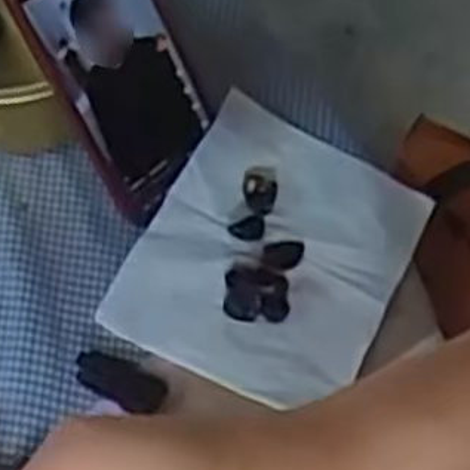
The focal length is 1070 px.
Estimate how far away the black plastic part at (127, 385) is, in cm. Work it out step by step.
Edge pixels: (76, 357), (164, 404)
Real size: about 5.1 cm
Apparent size = sqrt((164 - 76)^2 + (404 - 357)^2) = 100 px
Distance from the camera = focal length * real size / apparent size = 1070 * 5.1 / 100 = 54.6 cm
